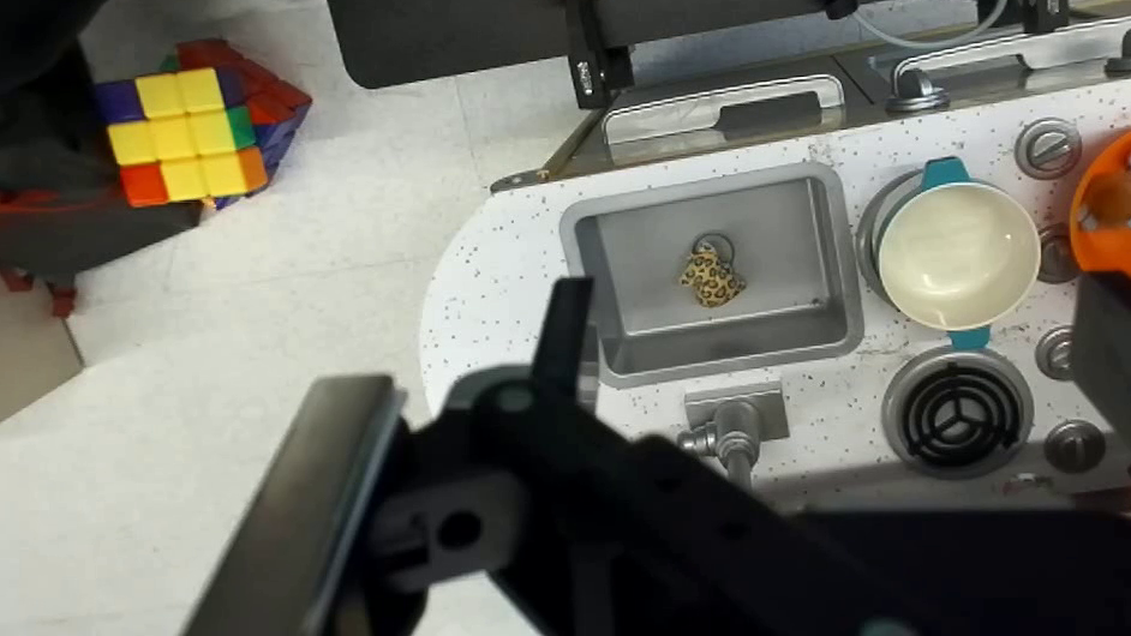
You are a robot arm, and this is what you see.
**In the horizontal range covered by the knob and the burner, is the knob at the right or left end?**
right

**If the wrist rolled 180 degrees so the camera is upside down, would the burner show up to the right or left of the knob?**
right

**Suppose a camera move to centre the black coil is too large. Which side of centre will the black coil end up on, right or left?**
left

